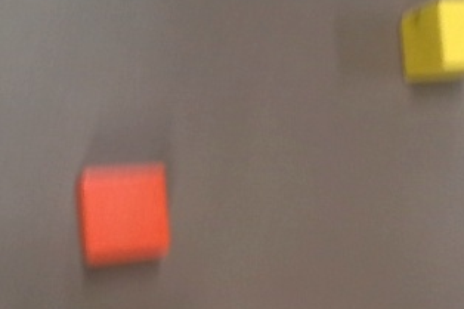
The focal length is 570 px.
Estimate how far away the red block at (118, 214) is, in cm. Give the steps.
Real size ≈ 5.1 cm
Edge pixels: (80, 217), (167, 211)
Size in pixels = √((167 − 80)² + (217 − 211)²) = 87 px
Depth = focal length × real size / size in pixels = 570 × 5.1 / 87 = 33.4 cm
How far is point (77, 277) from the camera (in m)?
0.374
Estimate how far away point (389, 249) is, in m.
0.448
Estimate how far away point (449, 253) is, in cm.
46.5
